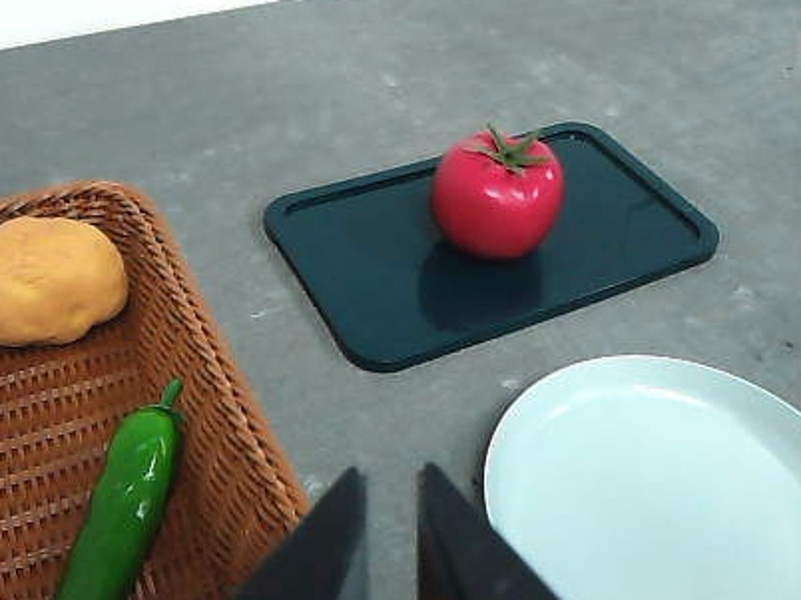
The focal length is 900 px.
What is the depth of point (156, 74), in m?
0.717
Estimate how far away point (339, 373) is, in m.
0.494
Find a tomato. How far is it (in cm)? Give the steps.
Location: (495, 184)
Edges: (433, 181), (558, 205)
Apparent size = sqrt((558 - 433)**2 + (205 - 181)**2) = 127 px
Actual size ~ 7.7 cm
Distance = focal length * actual size / apparent size = 900 * 7.7 / 127 = 54.6 cm
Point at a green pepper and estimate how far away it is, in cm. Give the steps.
Location: (128, 499)
Edges: (68, 556), (131, 590)
Apparent size = sqrt((131 - 68)**2 + (590 - 556)**2) = 72 px
Actual size ~ 2.9 cm
Distance = focal length * actual size / apparent size = 900 * 2.9 / 72 = 36.2 cm
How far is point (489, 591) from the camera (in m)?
0.087
